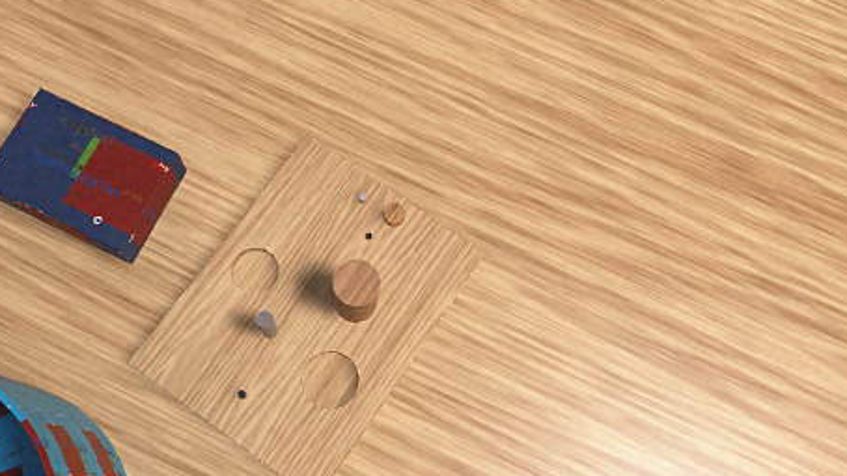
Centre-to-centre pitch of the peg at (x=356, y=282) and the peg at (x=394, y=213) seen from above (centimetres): 5.7
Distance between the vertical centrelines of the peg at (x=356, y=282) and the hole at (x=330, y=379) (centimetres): 4.8
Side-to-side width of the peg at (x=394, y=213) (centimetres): 1.3
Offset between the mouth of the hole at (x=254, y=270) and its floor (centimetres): 0.7
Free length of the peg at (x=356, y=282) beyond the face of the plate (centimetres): 5.2
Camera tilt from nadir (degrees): 16
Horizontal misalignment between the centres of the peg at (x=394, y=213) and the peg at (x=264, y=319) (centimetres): 10.1
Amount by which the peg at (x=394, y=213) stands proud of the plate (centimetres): 0.8
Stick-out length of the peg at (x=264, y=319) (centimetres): 3.9
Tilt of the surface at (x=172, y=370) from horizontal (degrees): 0
